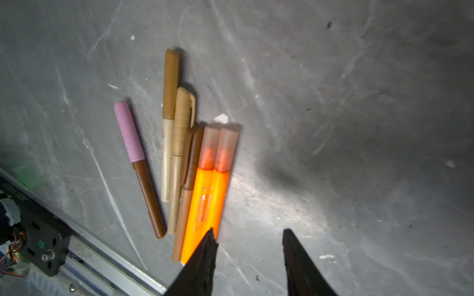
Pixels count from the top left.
**Question:** Which side of the gold cap at column 171, row 82 do I put my fingers on to slide it farther from the gripper, right or left, in the camera view?
**Answer:** right

**Question:** Would the clipped tan cap at column 182, row 115 survive a crop that discards everything to the left of the gripper?
**Answer:** no

**Question:** If the photo is trimmed a little at a time from the top, which of the gold cap at column 171, row 82 or the pink cap at column 128, row 131 gets cut off first?
**Answer:** the gold cap

